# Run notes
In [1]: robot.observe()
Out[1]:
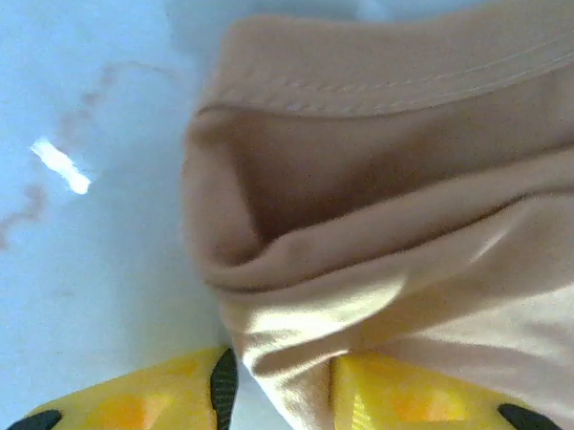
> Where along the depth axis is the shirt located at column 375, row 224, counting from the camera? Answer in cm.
7.9
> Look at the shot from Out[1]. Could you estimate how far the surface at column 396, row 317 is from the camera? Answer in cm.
8.7
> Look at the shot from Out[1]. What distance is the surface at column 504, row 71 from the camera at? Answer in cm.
7.3
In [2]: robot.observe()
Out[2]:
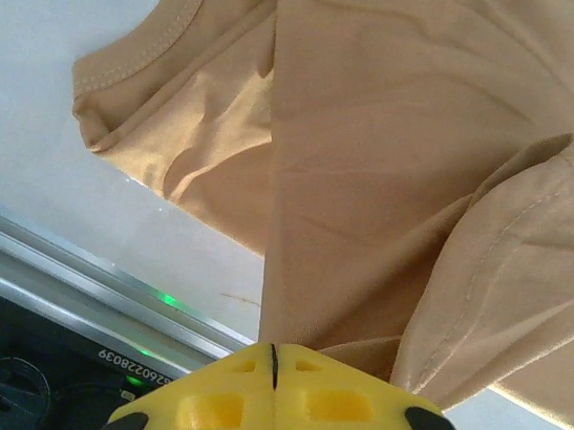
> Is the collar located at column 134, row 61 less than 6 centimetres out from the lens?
No
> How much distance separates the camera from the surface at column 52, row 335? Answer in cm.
20.0
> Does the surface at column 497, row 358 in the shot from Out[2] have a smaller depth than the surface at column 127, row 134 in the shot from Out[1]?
No
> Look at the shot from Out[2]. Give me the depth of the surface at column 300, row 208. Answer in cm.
17.1
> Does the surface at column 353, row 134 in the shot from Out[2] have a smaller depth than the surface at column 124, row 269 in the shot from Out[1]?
No
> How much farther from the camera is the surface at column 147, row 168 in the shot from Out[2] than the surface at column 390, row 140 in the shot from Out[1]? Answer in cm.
8.9
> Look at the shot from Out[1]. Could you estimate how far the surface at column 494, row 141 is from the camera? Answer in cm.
7.9
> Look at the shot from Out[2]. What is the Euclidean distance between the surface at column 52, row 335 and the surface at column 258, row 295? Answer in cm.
10.5
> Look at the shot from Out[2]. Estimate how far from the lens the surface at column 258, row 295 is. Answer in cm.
20.1
